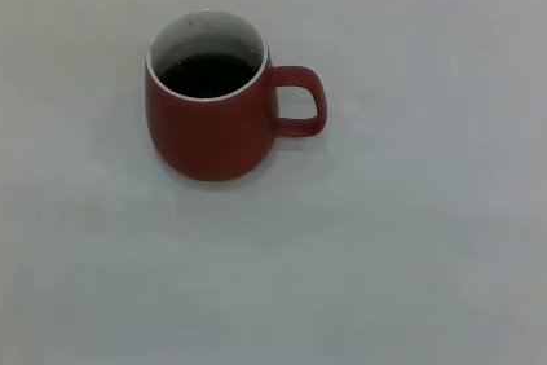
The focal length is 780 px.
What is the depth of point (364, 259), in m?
0.549
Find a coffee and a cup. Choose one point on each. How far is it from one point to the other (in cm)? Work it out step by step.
Coffee: at (204, 75), depth ≈ 56.1 cm
Cup: at (212, 139), depth ≈ 53.2 cm
Difference across the image ≈ 5.0 cm
Depth difference = 56.1 - 53.2 = 2.9 cm
Straight-line distance = sqrt(difference across the image^2 + depth difference^2) = sqrt(5.0^2 + 2.9^2) = 5.8 cm
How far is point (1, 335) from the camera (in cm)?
52.4
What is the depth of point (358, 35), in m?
0.653
